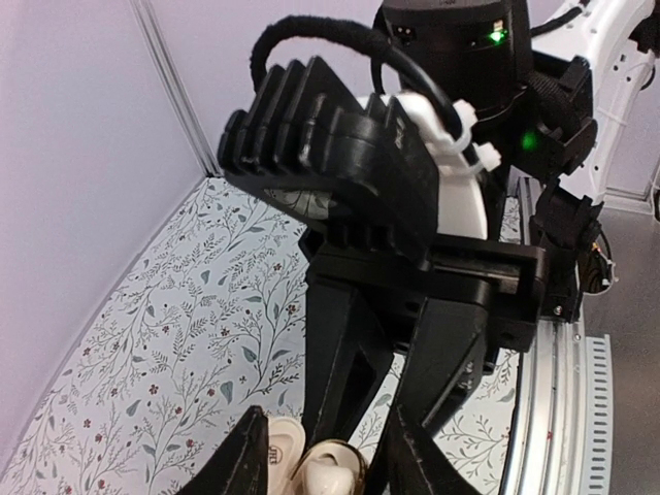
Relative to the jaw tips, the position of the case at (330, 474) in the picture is lower.
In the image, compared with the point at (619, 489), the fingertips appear higher.
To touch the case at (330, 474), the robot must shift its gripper 0.1 cm to the right, 1.2 cm down and 1.2 cm back.
